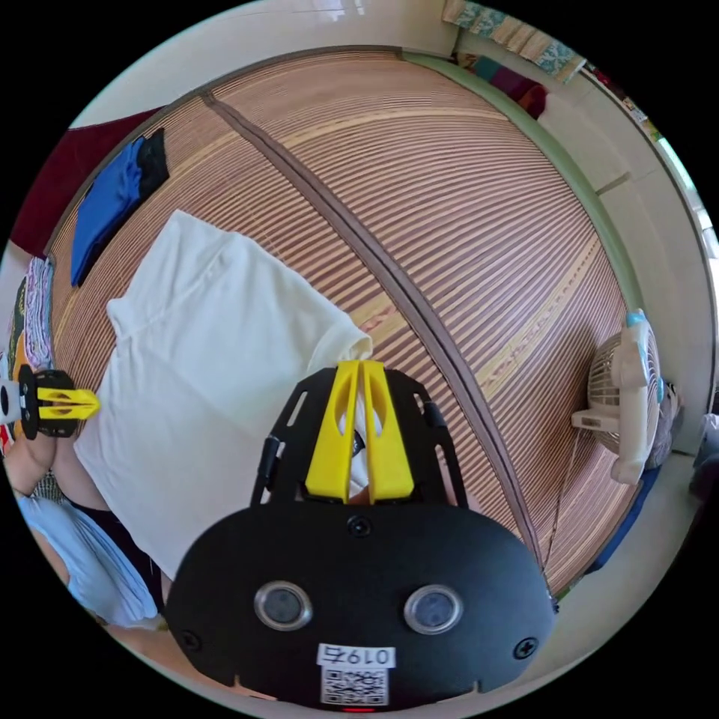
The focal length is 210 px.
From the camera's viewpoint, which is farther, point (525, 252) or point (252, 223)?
point (525, 252)

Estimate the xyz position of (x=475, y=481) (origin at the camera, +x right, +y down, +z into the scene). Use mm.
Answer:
(172, 173, 265)

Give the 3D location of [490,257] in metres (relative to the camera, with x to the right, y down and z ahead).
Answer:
(0.196, -0.168, 0.262)

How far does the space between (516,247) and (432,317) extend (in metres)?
0.23

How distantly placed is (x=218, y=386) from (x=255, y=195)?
0.28 m

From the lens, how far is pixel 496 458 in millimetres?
270

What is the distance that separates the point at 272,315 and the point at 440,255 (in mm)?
229

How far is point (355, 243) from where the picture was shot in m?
0.24

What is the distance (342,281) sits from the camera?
0.24 metres

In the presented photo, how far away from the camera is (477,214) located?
26.1 cm

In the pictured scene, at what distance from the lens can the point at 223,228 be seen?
0.22 metres

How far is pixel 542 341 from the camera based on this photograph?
0.28 m

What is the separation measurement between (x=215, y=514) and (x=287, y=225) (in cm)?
42.0

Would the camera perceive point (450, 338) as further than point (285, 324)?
Yes

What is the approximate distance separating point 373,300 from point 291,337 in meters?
0.10

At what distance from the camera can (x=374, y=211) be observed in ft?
0.80

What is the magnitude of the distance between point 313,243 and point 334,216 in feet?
0.17

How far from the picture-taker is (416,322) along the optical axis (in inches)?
9.74

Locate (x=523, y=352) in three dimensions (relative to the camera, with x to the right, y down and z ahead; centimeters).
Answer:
(25.1, -2.4, 27.2)

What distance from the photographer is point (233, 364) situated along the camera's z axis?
215 mm
